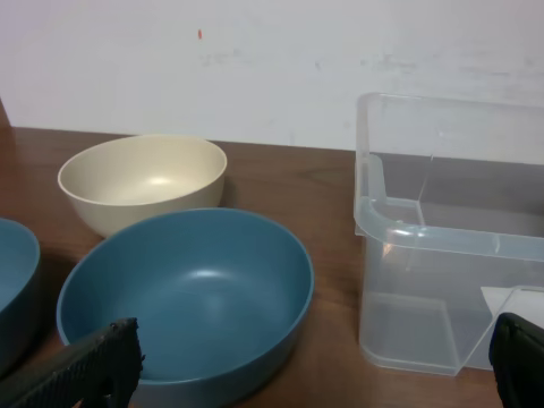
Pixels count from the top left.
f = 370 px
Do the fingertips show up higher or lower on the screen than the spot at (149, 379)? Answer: Higher.
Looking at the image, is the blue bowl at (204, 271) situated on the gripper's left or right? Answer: Left.
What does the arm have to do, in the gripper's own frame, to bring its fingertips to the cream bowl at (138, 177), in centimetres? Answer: Left by 21.5cm, down by 10.1cm, forward by 36.1cm.
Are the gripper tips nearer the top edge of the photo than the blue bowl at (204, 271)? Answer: No.
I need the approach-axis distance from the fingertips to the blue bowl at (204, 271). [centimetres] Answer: 20.5cm.
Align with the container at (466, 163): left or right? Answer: Right.
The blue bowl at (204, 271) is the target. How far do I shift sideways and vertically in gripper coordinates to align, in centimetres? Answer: Left by 9.5cm, down by 13.1cm.
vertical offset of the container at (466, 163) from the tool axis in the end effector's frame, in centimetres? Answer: Down by 7.3cm.
